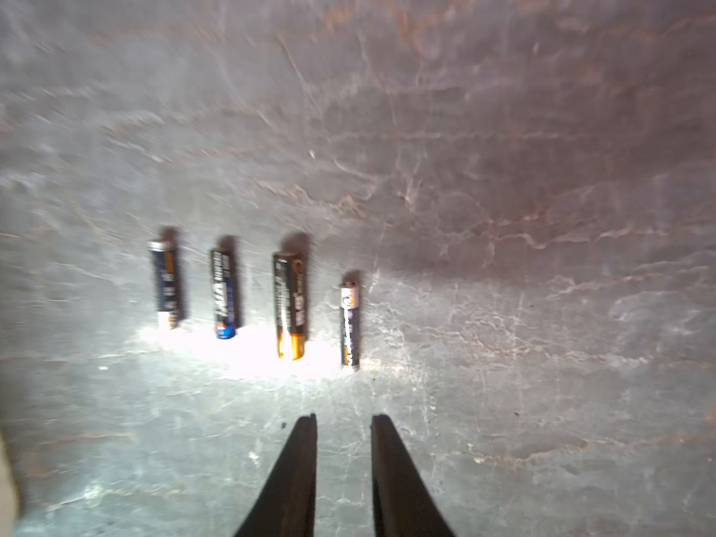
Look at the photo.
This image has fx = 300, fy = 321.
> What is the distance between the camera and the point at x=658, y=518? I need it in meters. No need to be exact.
about 0.19m
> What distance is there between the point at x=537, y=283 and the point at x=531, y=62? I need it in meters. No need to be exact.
about 0.09m
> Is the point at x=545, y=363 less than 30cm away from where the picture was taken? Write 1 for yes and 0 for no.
1
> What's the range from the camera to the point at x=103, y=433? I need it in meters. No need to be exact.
about 0.17m
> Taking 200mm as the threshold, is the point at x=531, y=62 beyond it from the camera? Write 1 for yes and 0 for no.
0
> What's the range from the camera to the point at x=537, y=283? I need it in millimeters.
about 152mm
